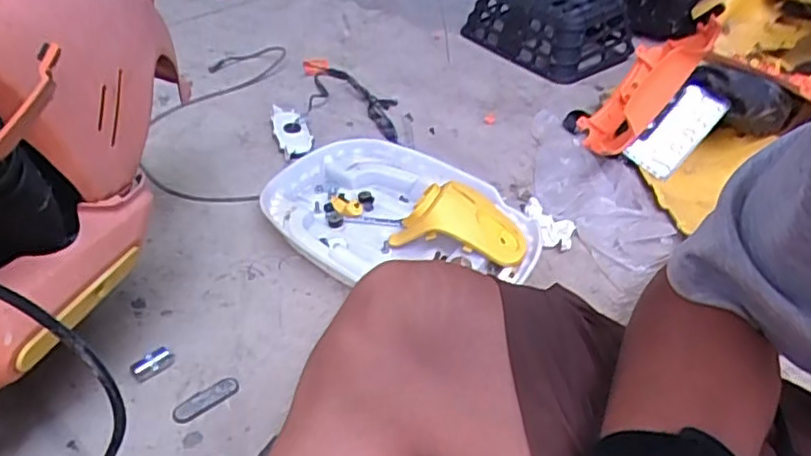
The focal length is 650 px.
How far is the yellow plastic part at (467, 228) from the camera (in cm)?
86.5
